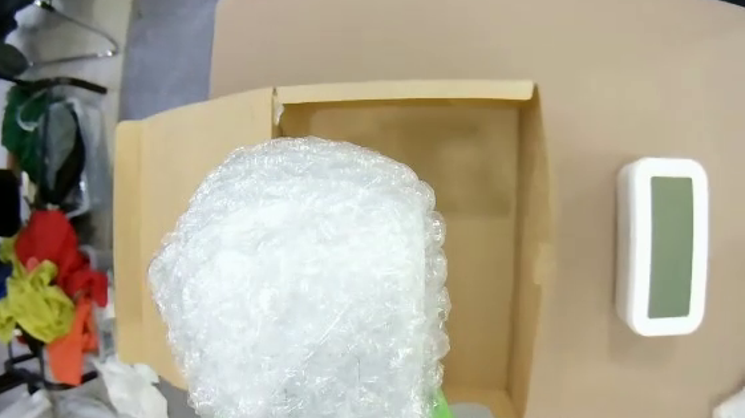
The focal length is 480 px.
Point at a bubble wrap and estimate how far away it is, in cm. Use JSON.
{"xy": [298, 276], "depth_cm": 9.6}
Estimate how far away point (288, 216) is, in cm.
9.9
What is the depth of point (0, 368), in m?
1.736
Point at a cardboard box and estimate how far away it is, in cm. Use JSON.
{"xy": [469, 134], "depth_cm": 38.0}
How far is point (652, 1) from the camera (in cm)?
32.4
